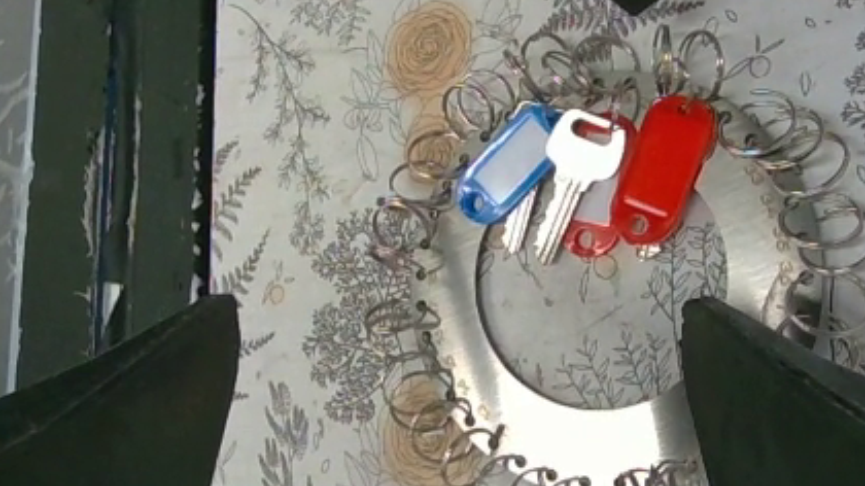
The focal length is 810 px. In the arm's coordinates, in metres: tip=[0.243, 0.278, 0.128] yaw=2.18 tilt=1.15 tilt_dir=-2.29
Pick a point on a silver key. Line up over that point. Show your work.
Silver key: pixel (585, 161)
Spot straight below the gripper: (646, 348)
Offset right in the image ≈ -0.015 m
Offset up in the image ≈ 0.061 m
Image right, in the arm's axes = (cos(yaw), sin(yaw)) = (cos(2.18), sin(2.18)) = (-0.572, 0.820)
Image up, in the arm's axes = (-sin(yaw), cos(yaw)) = (-0.820, -0.572)
Move = offset right × image right + offset up × image up = -0.015 × (-0.572, 0.820) + 0.061 × (-0.820, -0.572) = (-0.041, -0.047) m
New position = tip + move = (0.243, 0.278) + (-0.041, -0.047) = (0.202, 0.231) m
Length of the move = √((-0.041)² + (-0.047)²) = 0.062 m
Lined up to begin with (within 0.02 m)? 0.062 ≥ 0.02, so no
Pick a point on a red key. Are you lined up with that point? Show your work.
Red key: pixel (676, 136)
Spot straight below the gripper: (646, 348)
Offset right in the image ≈ 0.016 m
Offset up in the image ≈ 0.065 m
Image right, in the arm's axes = (cos(yaw), sin(yaw)) = (cos(2.18), sin(2.18)) = (-0.572, 0.820)
Image up, in the arm's axes = (-sin(yaw), cos(yaw)) = (-0.820, -0.572)
Move = offset right × image right + offset up × image up = 0.016 × (-0.572, 0.820) + 0.065 × (-0.820, -0.572) = (-0.062, -0.024) m
New position = tip + move = (0.243, 0.278) + (-0.062, -0.024) = (0.181, 0.254) m
Length of the move = √((-0.062)² + (-0.024)²) = 0.066 m
Lined up (within 0.02 m)? 0.066 ≥ 0.02, so no
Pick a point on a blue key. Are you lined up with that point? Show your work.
Blue key: pixel (511, 165)
Spot straight below the gripper: (646, 348)
Offset right in the image ≈ -0.041 m
Offset up in the image ≈ 0.063 m
Image right, in the arm's axes = (cos(yaw), sin(yaw)) = (cos(2.18), sin(2.18)) = (-0.572, 0.820)
Image up, in the arm's axes = (-sin(yaw), cos(yaw)) = (-0.820, -0.572)
Move = offset right × image right + offset up × image up = -0.041 × (-0.572, 0.820) + 0.063 × (-0.820, -0.572) = (-0.028, -0.070) m
New position = tip + move = (0.243, 0.278) + (-0.028, -0.070) = (0.215, 0.208) m
Length of the move = √((-0.028)² + (-0.070)²) = 0.075 m
Lined up (within 0.02 m)? 0.075 ≥ 0.02, so no
